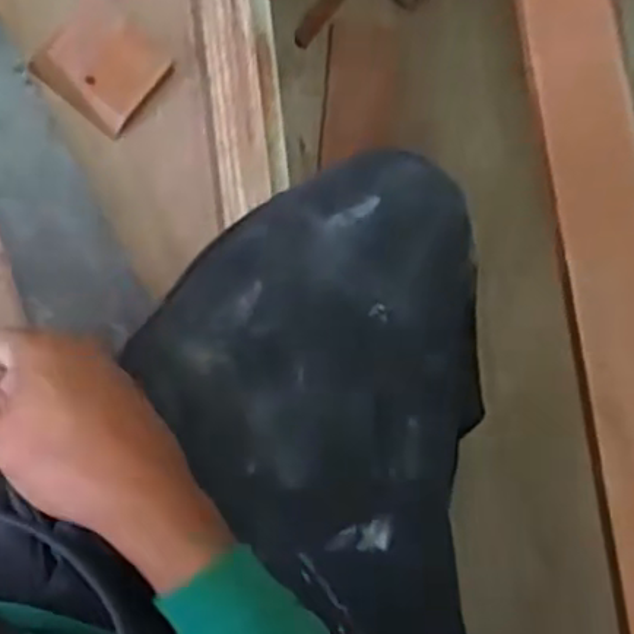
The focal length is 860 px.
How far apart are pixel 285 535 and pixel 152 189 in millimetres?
292

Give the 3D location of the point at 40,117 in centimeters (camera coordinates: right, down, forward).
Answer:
(-19.5, -13.9, 60.7)

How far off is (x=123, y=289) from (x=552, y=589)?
24.45 inches

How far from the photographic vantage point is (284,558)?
0.479 metres

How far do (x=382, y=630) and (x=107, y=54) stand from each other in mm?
440

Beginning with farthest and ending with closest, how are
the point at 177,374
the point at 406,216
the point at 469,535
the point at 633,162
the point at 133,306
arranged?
the point at 469,535 > the point at 633,162 > the point at 133,306 > the point at 406,216 > the point at 177,374

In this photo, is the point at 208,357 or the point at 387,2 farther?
the point at 387,2

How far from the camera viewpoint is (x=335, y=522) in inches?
19.23

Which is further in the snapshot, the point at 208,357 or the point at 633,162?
the point at 633,162

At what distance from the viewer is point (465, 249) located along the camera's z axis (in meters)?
0.574

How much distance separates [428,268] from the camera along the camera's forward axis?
1.785 feet

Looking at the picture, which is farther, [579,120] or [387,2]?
[387,2]

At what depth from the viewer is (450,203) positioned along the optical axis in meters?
0.557

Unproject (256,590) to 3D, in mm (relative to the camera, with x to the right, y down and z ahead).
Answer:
(-26, 122, 371)

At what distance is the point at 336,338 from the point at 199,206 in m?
0.196

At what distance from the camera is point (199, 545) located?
0.370m

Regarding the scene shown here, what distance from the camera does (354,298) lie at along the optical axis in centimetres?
51.9

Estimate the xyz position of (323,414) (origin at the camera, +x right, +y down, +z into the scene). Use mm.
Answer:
(3, 57, 499)

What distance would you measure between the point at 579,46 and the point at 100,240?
0.390 meters

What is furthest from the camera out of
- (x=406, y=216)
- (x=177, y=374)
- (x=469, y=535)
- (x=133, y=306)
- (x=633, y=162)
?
(x=469, y=535)

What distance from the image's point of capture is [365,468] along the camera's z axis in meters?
0.501

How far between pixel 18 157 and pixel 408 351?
1.000 feet

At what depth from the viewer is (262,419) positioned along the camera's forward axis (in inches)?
19.24
